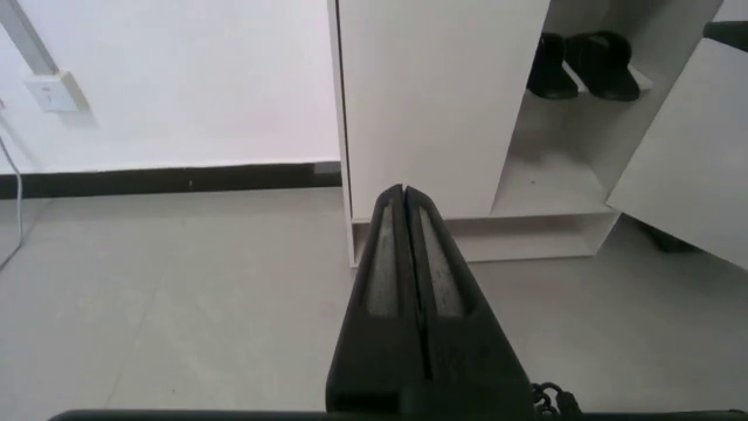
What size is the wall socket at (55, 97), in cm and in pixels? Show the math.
Actual span ≈ 7.4 cm
Endpoints: (55, 75), (55, 111)
Apparent span = 111 - 75 = 36 px
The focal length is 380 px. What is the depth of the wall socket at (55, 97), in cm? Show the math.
Distance from the camera = focal length × actual span / apparent span = 380 × 7.4 / 36 = 78.1 cm
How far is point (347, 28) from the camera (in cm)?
47.2
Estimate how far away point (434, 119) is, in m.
0.562
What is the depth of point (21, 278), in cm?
78.1
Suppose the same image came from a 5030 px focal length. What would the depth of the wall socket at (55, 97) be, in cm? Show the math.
Distance from the camera = focal length × actual span / apparent span = 5030 × 7.4 / 36 = 1033.9 cm
